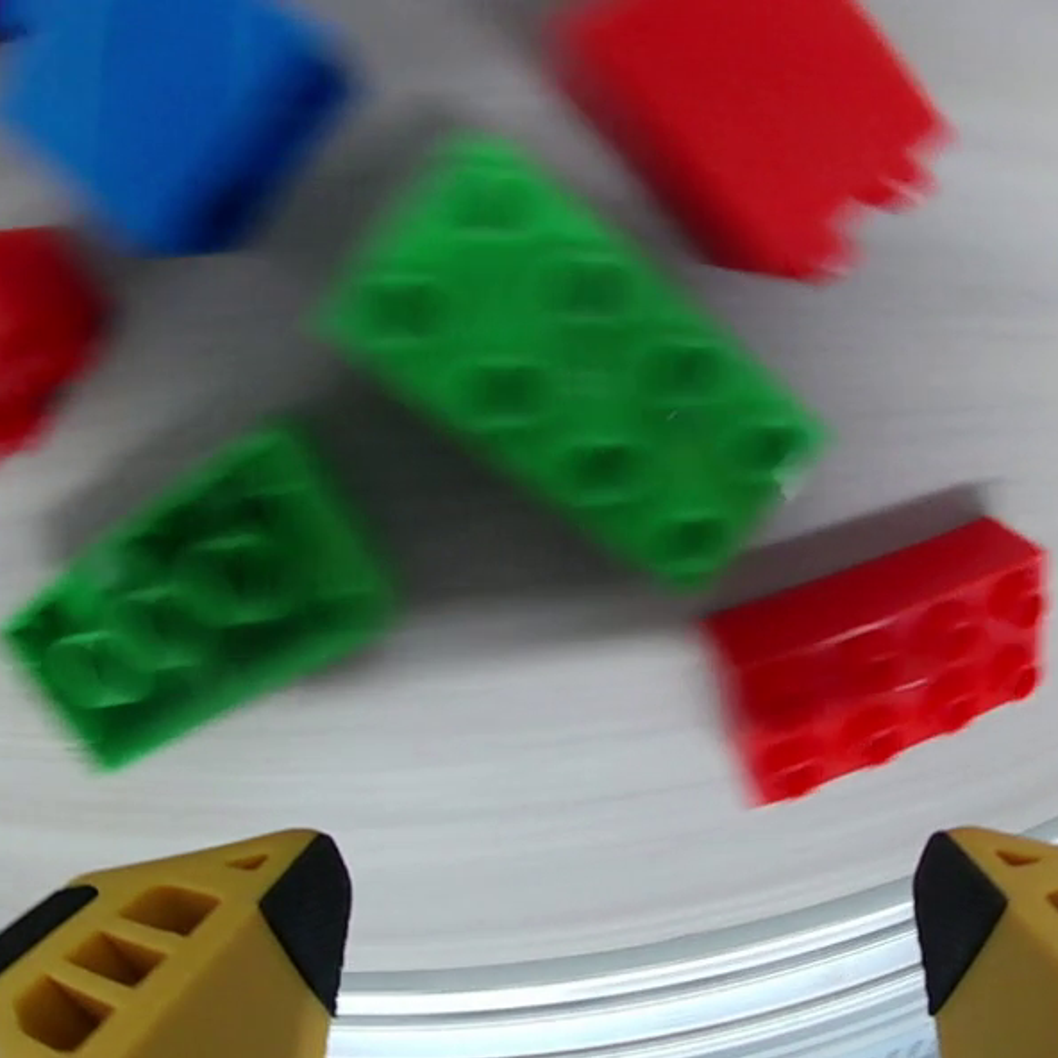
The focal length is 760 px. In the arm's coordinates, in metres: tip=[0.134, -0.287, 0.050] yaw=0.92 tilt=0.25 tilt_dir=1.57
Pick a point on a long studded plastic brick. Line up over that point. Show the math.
Long studded plastic brick: pixel (569, 360)
Spot straight below the gripper: (569, 722)
Error right in the image ≈ -0.003 m
Error up in the image ≈ 0.065 m
Image right, in the arm's axes = (cos(yaw), sin(yaw)) = (cos(0.92), sin(0.92)) = (0.606, 0.796)
Image up, in the arm's axes = (-sin(yaw), cos(yaw)) = (-0.796, 0.606)
Move = error right × image right + error up × image up = -0.003 × (0.606, 0.796) + 0.065 × (-0.796, 0.606) = (-0.054, 0.037) m
Goal = tip + move = (0.134, -0.287) + (-0.054, 0.037) = (0.080, -0.250) m
Distance to move = √((-0.054)² + 0.037²) = 0.065 m
Lined up to begin with (within 0.02 m)? 0.065 ≥ 0.02, so no
